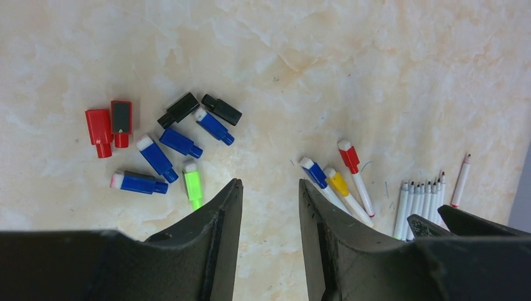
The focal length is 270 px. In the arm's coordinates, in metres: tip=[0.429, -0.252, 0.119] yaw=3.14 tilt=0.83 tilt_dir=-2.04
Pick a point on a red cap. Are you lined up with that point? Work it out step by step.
Red cap: pixel (98, 119)
Going straight down, the gripper lands at: (219, 157)
Offset right in the image ≈ -0.088 m
Offset up in the image ≈ 0.035 m
Image right, in the arm's axes = (cos(yaw), sin(yaw)) = (cos(3.14), sin(3.14)) = (-1.000, 0.002)
Image up, in the arm's axes = (-sin(yaw), cos(yaw)) = (-0.002, -1.000)
Move = offset right · image right + offset up · image up = -0.088 · (-1.000, 0.002) + 0.035 · (-0.002, -1.000) = (0.088, -0.035) m
New position = tip + move = (0.429, -0.252) + (0.088, -0.035) = (0.517, -0.287) m
Distance to move = √(0.088² + (-0.035)²) = 0.095 m
Lined up (within 0.02 m)? 0.095 ≥ 0.02, so no
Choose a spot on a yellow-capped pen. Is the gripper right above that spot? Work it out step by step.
Yellow-capped pen: pixel (334, 178)
Going straight down, the gripper lands at: (219, 157)
Offset right in the image ≈ 0.120 m
Offset up in the image ≈ -0.030 m
Image right, in the arm's axes = (cos(yaw), sin(yaw)) = (cos(3.14), sin(3.14)) = (-1.000, 0.002)
Image up, in the arm's axes = (-sin(yaw), cos(yaw)) = (-0.002, -1.000)
Move = offset right · image right + offset up · image up = 0.120 · (-1.000, 0.002) + (-0.030) · (-0.002, -1.000) = (-0.120, 0.030) m
New position = tip + move = (0.429, -0.252) + (-0.120, 0.030) = (0.309, -0.222) m
Distance to move = √((-0.120)² + 0.030²) = 0.124 m
Lined up (within 0.02 m)? 0.124 ≥ 0.02, so no
